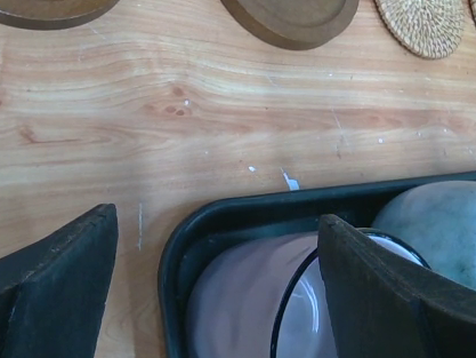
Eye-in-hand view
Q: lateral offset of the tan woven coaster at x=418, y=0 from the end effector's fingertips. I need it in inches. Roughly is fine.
right: 6 inches
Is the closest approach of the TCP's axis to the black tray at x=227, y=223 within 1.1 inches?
no
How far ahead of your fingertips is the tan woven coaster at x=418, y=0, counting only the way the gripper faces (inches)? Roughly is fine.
about 9 inches
